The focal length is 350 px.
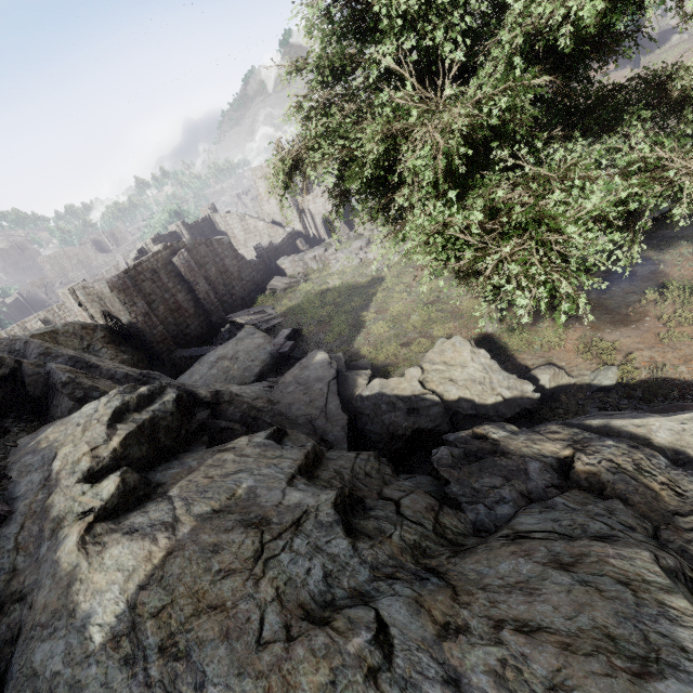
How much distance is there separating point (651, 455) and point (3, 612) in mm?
8611

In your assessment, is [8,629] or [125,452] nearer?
[8,629]

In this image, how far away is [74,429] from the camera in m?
6.88

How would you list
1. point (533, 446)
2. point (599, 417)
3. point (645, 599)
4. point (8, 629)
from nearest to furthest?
point (645, 599) < point (8, 629) < point (533, 446) < point (599, 417)

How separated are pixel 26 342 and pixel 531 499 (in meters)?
17.0

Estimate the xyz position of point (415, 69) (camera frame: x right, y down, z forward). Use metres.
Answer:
(1.79, -7.22, 9.04)

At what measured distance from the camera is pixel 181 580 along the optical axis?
135 inches

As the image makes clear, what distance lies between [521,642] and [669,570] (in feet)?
4.99

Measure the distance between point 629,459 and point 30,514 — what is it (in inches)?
346

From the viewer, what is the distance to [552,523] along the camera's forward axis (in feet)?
12.3

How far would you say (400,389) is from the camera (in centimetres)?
1068

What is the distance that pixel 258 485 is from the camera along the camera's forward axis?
463 cm

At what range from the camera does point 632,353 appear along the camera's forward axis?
10422 mm

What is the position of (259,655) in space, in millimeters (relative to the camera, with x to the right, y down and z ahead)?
(-680, 2410, 2701)

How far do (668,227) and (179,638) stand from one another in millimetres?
20725

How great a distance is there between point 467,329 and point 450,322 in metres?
1.18

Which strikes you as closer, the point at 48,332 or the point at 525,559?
the point at 525,559

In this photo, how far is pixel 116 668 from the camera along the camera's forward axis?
119 inches

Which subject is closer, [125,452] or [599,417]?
[125,452]

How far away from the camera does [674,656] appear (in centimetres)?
218

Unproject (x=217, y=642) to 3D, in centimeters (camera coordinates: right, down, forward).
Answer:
(-110, 251, 294)

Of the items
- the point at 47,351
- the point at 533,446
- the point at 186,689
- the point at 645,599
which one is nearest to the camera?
the point at 645,599

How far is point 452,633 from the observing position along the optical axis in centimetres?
262
